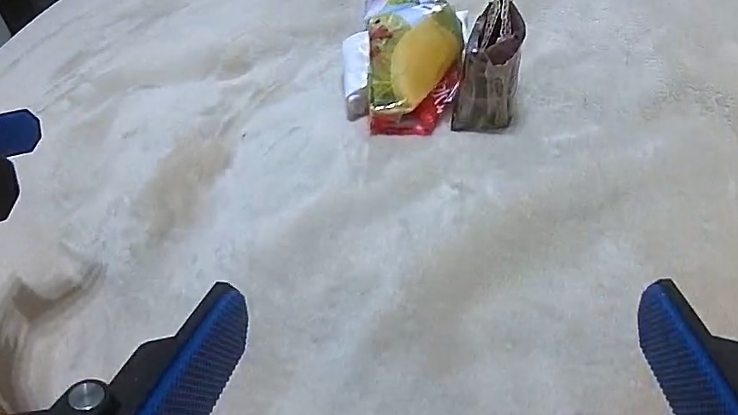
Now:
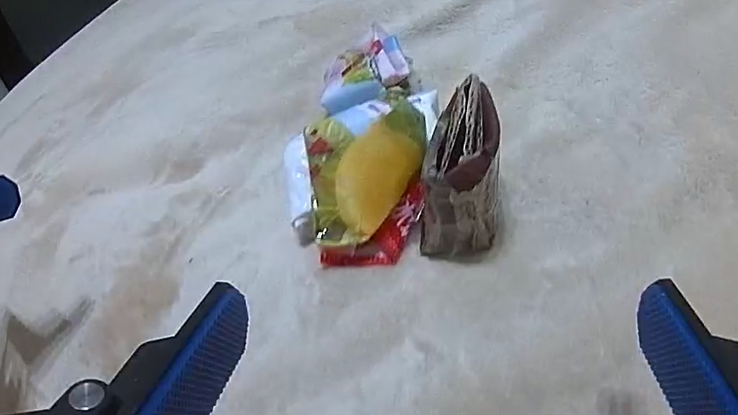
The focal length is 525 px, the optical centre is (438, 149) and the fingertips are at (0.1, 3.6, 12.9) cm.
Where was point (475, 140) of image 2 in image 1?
[508, 28]
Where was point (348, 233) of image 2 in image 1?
[396, 103]
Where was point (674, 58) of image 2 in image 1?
[657, 8]
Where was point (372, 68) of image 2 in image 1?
out of view
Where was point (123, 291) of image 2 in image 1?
[180, 155]
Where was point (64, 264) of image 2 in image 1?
[117, 140]
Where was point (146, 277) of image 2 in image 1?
[201, 146]
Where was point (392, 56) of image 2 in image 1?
out of view
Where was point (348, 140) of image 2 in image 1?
[405, 28]
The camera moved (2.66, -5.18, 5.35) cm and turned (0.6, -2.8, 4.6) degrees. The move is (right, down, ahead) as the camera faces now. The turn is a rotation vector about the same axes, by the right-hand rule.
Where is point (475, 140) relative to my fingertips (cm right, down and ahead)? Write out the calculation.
In image 1: (508, 28)
Lens distortion: small
Corrected for the turn = (508, 28) rotated by (-0.6, 2.8, -4.6) degrees = (524, 27)
Disparity in y = 27 − 140 = -113 px
Pixels from centre = 27 − 149 = -122 px
Depth = (focal length × move down − pixels from centre × move ahead) / disparity = (525 × (-5.18) − (-122) × 5.35) / (-113) = (-2719.5 − (-652.7)) / (-113) = -2066.8 / (-113) = 18.3 cm
Right of the camera = (x − centre x) × depth / focal length = (475 − 438) × 18.3 / 525 = 1.3 cm
Down from the camera = (y − centre y) × depth / focal length = (140 − 149) × 18.3 / 525 = -0.3 cm
Offset = (right, down, depth) − fingertips = (1.3, -0.3, 18.3) − (0.1, 3.6, 12.9) = (1.2, -3.9, 5.4) cm
Between the fingers? no
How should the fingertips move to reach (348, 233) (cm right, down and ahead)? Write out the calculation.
In image 1: (396, 103)
Lens distortion: small
Corrected for the turn = (396, 103) rotated by (-0.6, 2.8, -4.6) degrees = (418, 111)
Disparity in y = 111 − 233 = -122 px
Pixels from centre = 111 − 149 = -38 px
Depth = (focal length × move down − pixels from centre × move ahead) / disparity = (525 × (-5.18) − (-38) × 5.35) / (-122) = (-2719.5 − (-203.3)) / (-122) = -2516.2 / (-122) = 20.6 cm
Right of the camera = (x − centre x) × depth / focal length = (348 − 438) × 20.6 / 525 = -3.5 cm
Down from the camera = (y − centre y) × depth / focal length = (233 − 149) × 20.6 / 525 = 3.3 cm
Offset = (right, down, depth) − fingertips = (-3.5, 3.3, 20.6) − (0.1, 3.6, 12.9) = (-3.6, -0.3, 7.7) cm
Between the fingers? no
